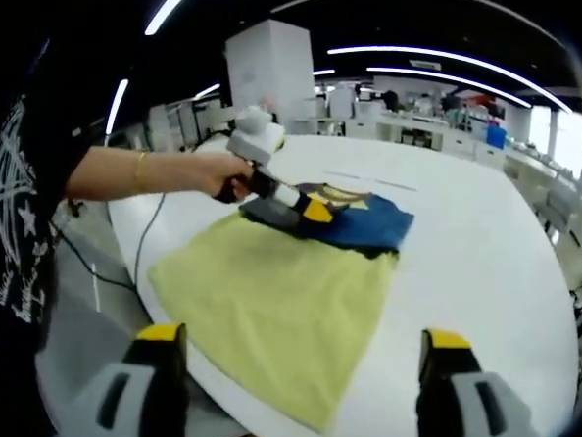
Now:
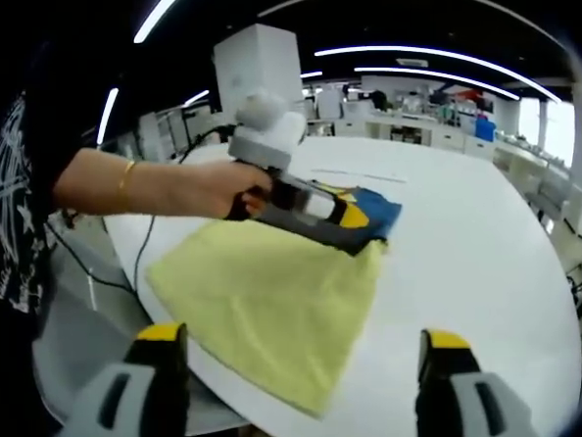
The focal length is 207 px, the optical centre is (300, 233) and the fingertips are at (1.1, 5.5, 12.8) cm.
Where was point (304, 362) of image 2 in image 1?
[307, 375]
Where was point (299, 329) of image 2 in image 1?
[304, 341]
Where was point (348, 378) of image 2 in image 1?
[352, 395]
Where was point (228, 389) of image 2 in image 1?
[229, 397]
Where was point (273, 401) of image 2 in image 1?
[275, 414]
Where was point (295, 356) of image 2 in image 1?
[298, 368]
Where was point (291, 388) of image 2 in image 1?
[293, 403]
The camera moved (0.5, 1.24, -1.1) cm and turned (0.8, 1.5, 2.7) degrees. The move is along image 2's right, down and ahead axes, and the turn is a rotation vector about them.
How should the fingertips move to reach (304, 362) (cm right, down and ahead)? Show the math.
In image 1: (307, 375)
Lens distortion: too large to triangulate
Estimated depth ≈ 17.3 cm
Right of the camera ≈ 0.4 cm
Down from the camera ≈ 12.5 cm
Offset = (right, down, depth) − fingertips = (0.4, 12.5, 17.3) − (1.1, 5.5, 12.8) = (-0.7, 7.0, 4.5) cm
Between the fingers? no
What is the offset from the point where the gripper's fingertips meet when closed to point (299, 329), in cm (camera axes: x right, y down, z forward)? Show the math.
In image 1: (304, 341)
Lens distortion: too large to triangulate
Estimated depth ≈ 20.5 cm
Right of the camera ≈ -0.1 cm
Down from the camera ≈ 10.3 cm
Offset = (right, down, depth) − fingertips = (-0.1, 10.3, 20.5) − (1.1, 5.5, 12.8) = (-1.2, 4.8, 7.7) cm
Between the fingers? no
